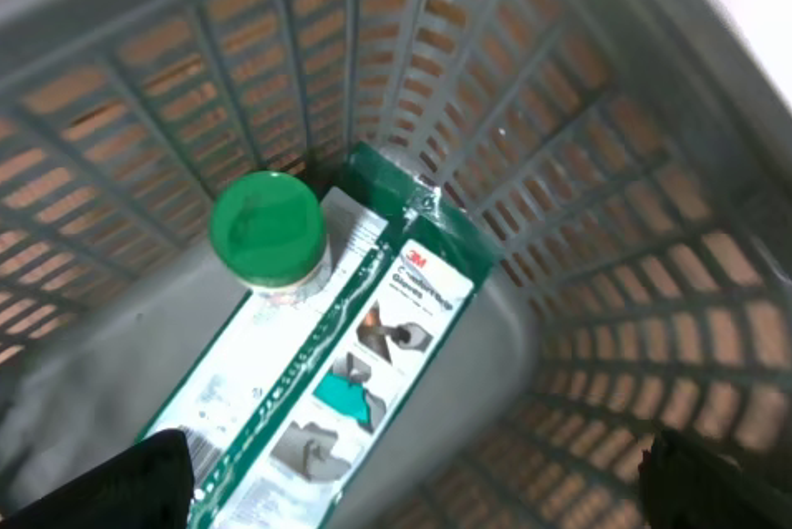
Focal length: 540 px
**Left or right of the claw is the green-lidded jar?
(A) right (B) left**
(B)

**Ignoring left-right and up-down, how far ahead of the fingers along the gripper's axis is the green-lidded jar?
(A) 22.4 centimetres (B) 96.9 centimetres (C) 10.8 centimetres (D) 46.6 centimetres**
(A)

